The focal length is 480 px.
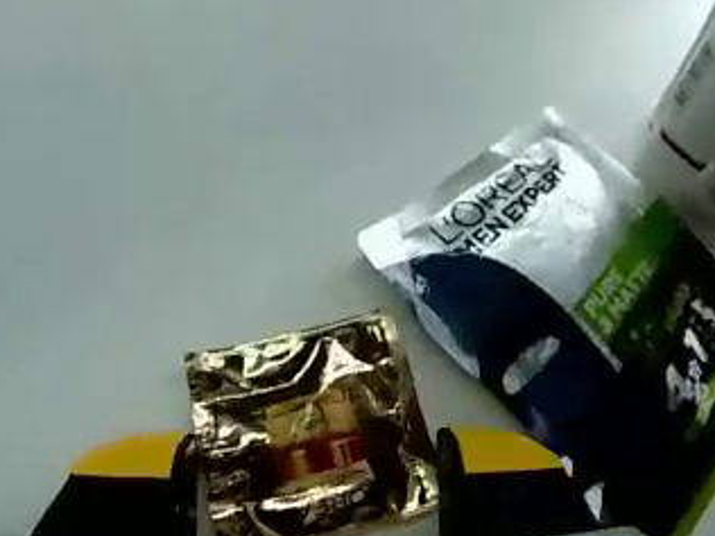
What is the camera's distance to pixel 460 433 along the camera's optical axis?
0.101 m

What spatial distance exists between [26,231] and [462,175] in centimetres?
16.4

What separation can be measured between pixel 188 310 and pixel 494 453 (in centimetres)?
9.7

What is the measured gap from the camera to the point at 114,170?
16.2 cm

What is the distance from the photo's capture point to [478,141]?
0.183m

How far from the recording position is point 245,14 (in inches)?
8.42

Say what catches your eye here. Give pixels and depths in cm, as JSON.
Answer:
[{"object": "crinkled gold sachet", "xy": [308, 437], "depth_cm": 11.8}, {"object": "white round table", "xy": [73, 125], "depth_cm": 17.1}]

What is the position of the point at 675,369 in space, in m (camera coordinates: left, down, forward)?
(-0.113, 0.039, 0.140)

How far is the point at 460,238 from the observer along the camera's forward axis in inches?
6.15

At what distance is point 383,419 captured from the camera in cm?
12.2

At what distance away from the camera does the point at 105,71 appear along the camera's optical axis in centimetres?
18.8

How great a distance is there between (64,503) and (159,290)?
8.3 centimetres

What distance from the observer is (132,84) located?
7.28 inches

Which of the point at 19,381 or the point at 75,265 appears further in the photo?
the point at 75,265

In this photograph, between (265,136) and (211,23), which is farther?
(211,23)

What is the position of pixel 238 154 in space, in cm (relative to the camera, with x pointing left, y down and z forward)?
(4.4, -4.2, 17.0)

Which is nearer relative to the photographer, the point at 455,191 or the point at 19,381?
the point at 19,381

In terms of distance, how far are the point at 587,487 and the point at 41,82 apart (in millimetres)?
278
